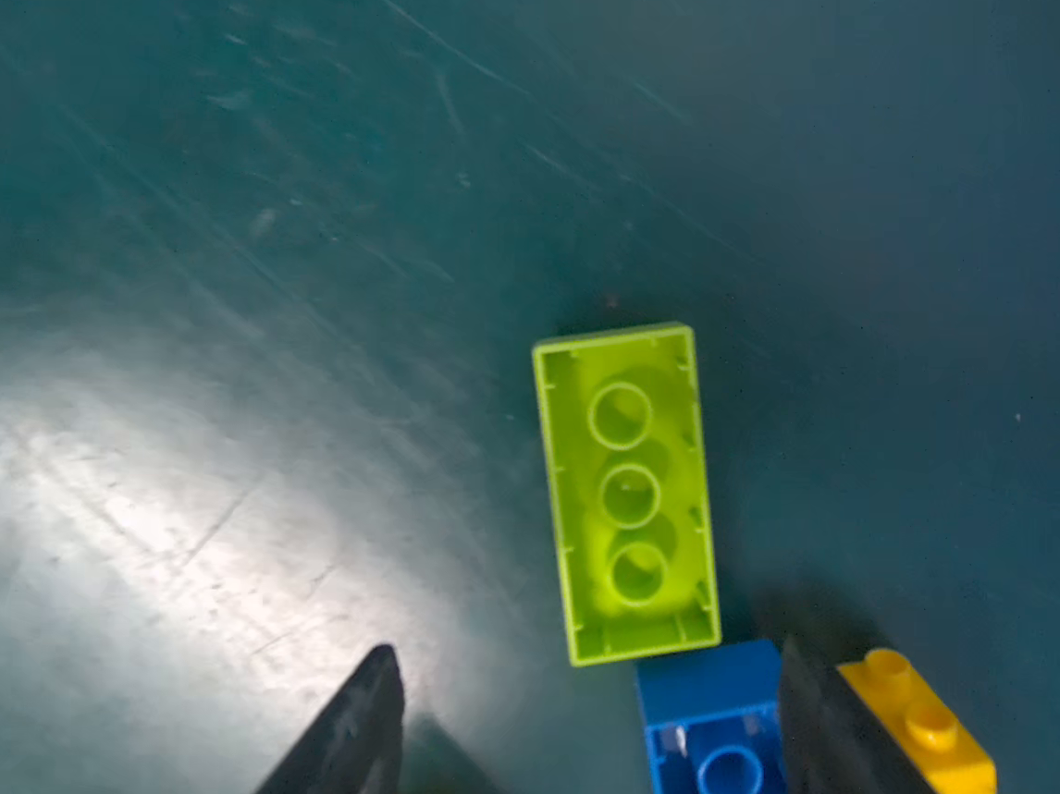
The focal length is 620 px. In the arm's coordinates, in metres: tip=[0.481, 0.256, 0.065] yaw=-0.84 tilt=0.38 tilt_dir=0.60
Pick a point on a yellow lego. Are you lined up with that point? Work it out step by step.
Yellow lego: pixel (935, 731)
Spot straight below the gripper: (562, 576)
Error right in the image ≈ 0.071 m
Error up in the image ≈ -0.025 m
Image right, in the arm's axes = (cos(yaw), sin(yaw)) = (cos(-0.84), sin(-0.84)) = (0.667, -0.745)
Image up, in the arm's axes = (-sin(yaw), cos(yaw)) = (0.745, 0.667)
Move = error right × image right + error up × image up = 0.071 × (0.667, -0.745) + (-0.025) × (0.745, 0.667) = (0.029, -0.070) m
New position = tip + move = (0.481, 0.256) + (0.029, -0.070) = (0.510, 0.186) m
Length of the move = √(0.029² + (-0.070)²) = 0.076 m
Lined up (within 0.02 m)? 0.076 ≥ 0.02, so no
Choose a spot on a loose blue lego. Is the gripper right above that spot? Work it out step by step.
Loose blue lego: pixel (718, 787)
Spot straight below the gripper: (562, 576)
Error right in the image ≈ 0.031 m
Error up in the image ≈ -0.040 m
Image right, in the arm's axes = (cos(yaw), sin(yaw)) = (cos(-0.84), sin(-0.84)) = (0.667, -0.745)
Image up, in the arm's axes = (-sin(yaw), cos(yaw)) = (0.745, 0.667)
Move = error right × image right + error up × image up = 0.031 × (0.667, -0.745) + (-0.040) × (0.745, 0.667) = (-0.009, -0.050) m
New position = tip + move = (0.481, 0.256) + (-0.009, -0.050) = (0.472, 0.206) m
Length of the move = √((-0.009)² + (-0.050)²) = 0.051 m
Lined up (within 0.02 m)? 0.051 ≥ 0.02, so no
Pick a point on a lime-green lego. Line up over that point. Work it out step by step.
Lime-green lego: pixel (627, 494)
Spot straight below the gripper: (562, 576)
Error right in the image ≈ 0.015 m
Error up in the image ≈ 0.015 m
Image right, in the arm's axes = (cos(yaw), sin(yaw)) = (cos(-0.84), sin(-0.84)) = (0.667, -0.745)
Image up, in the arm's axes = (-sin(yaw), cos(yaw)) = (0.745, 0.667)
Move = error right × image right + error up × image up = 0.015 × (0.667, -0.745) + 0.015 × (0.745, 0.667) = (0.021, -0.001) m
New position = tip + move = (0.481, 0.256) + (0.021, -0.001) = (0.502, 0.255) m
Length of the move = √(0.021² + (-0.001)²) = 0.021 m
Lined up to begin with (within 0.02 m)? 0.021 ≥ 0.02, so no
